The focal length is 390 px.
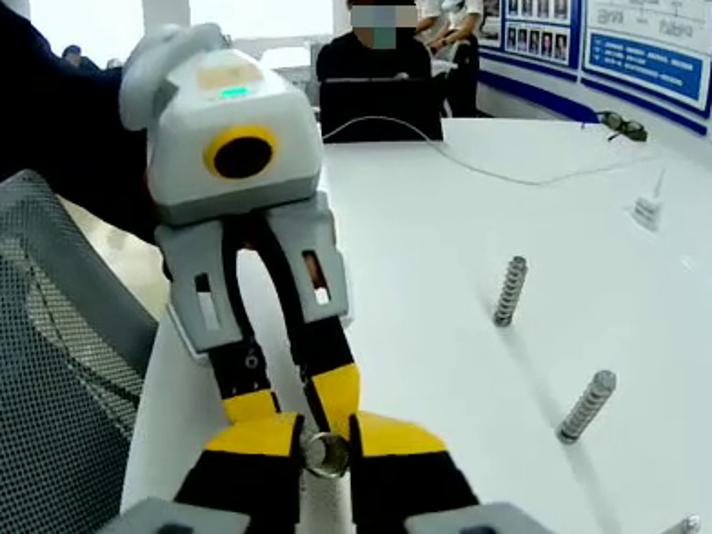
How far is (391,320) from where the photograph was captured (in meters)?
0.295

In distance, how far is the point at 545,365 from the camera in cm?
25.0

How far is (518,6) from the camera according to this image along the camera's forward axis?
8.796 ft

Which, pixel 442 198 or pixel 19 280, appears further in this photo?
pixel 442 198

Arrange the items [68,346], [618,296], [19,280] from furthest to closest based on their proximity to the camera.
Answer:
1. [618,296]
2. [68,346]
3. [19,280]

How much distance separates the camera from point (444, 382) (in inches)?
9.63

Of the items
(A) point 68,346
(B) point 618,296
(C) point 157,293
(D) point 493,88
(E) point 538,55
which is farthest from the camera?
(D) point 493,88

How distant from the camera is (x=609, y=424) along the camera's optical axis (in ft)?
0.663

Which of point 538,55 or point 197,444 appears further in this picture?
point 538,55

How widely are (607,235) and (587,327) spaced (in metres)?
0.186

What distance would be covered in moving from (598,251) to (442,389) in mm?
268

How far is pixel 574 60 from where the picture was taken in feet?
7.436

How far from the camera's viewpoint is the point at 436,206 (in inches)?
17.92

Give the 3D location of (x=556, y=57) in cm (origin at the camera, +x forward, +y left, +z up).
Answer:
(245.6, -167.0, 164.2)

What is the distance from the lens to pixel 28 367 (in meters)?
0.164

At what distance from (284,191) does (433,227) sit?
271 mm

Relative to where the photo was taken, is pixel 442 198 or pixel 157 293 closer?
pixel 442 198

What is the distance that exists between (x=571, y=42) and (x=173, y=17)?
4.226 m

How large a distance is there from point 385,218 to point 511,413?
0.262 metres

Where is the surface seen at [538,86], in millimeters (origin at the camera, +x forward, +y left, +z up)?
(2813, -1633, 1533)

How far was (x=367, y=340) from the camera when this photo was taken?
0.909 ft

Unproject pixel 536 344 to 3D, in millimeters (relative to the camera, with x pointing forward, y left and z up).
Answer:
(268, -139, -61)

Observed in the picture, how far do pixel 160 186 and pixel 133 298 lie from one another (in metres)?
0.180
